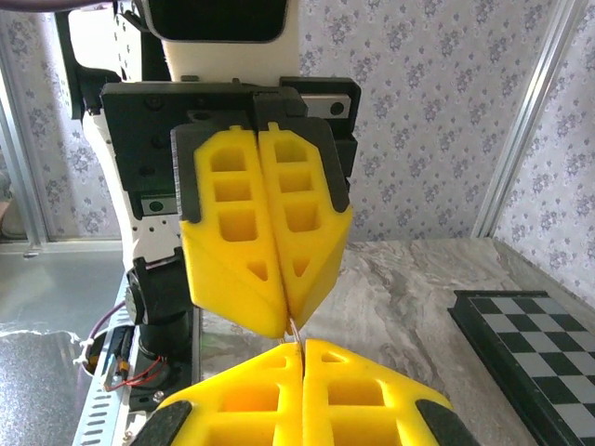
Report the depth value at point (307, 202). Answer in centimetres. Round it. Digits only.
11

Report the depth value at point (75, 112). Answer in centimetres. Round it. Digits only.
42

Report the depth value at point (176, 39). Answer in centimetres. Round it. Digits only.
12

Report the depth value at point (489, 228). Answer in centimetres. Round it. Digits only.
94

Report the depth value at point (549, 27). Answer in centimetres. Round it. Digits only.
74

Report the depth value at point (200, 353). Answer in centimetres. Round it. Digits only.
50

